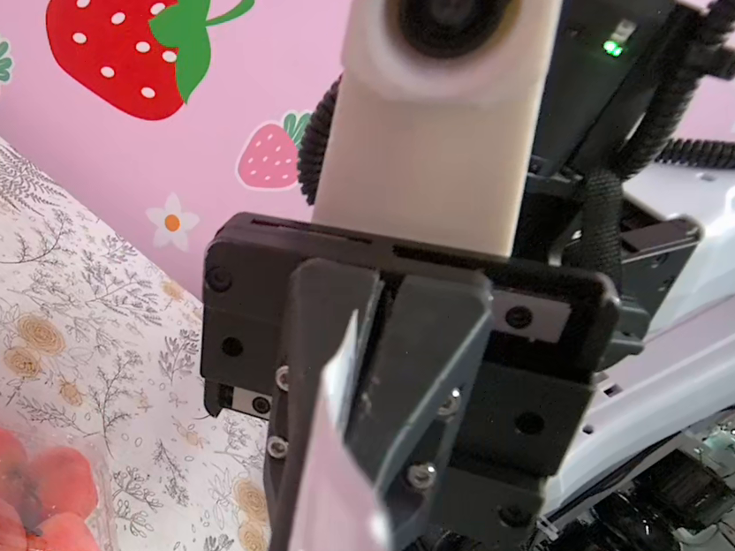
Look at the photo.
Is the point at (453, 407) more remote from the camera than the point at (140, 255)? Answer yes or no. no
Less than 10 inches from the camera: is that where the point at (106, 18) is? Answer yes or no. no
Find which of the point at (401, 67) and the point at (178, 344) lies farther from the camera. the point at (178, 344)
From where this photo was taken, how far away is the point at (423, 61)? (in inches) 5.0 inches
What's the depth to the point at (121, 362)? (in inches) 17.1 inches
